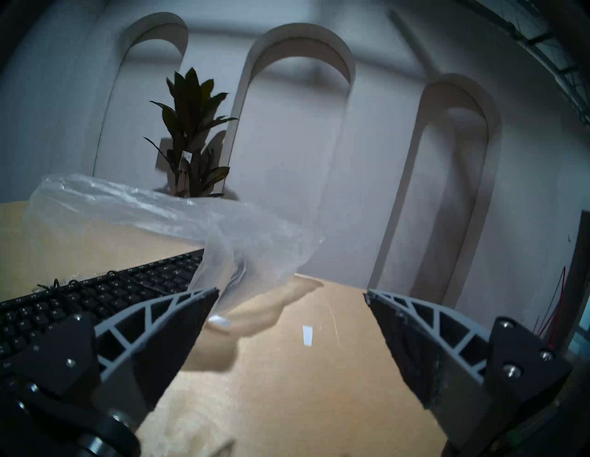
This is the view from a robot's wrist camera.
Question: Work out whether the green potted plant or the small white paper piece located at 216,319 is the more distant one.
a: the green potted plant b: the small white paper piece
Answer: a

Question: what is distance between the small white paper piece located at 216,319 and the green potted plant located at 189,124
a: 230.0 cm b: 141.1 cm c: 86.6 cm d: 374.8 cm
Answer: b

